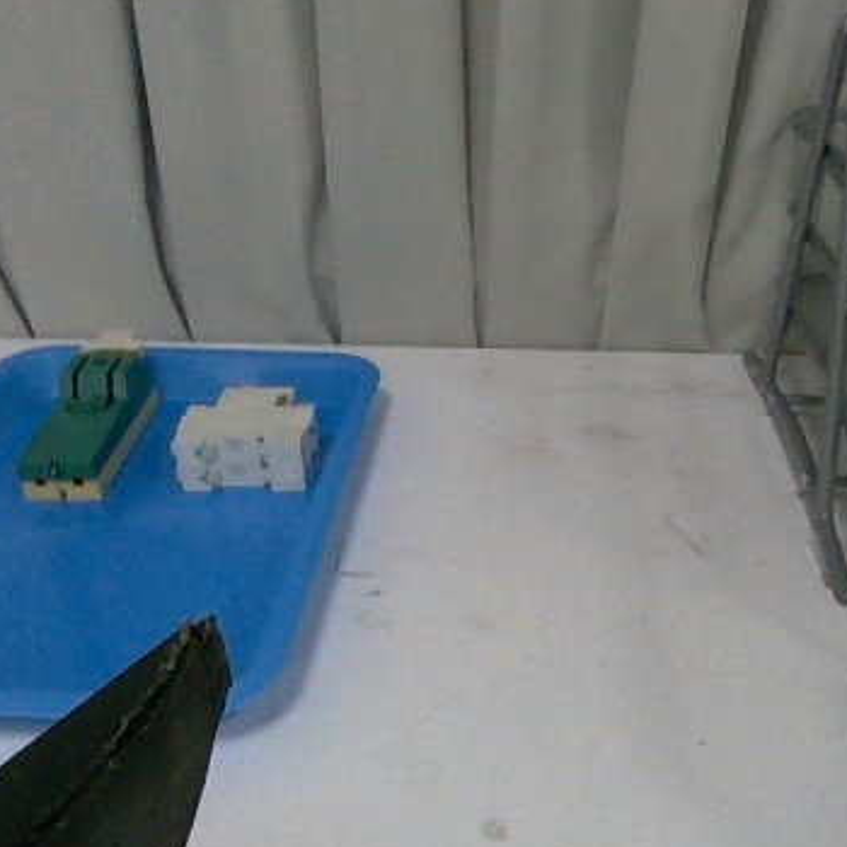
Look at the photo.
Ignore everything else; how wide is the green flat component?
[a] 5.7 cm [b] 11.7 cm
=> [a]
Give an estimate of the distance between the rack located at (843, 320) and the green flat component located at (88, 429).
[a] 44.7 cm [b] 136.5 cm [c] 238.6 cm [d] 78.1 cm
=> [a]
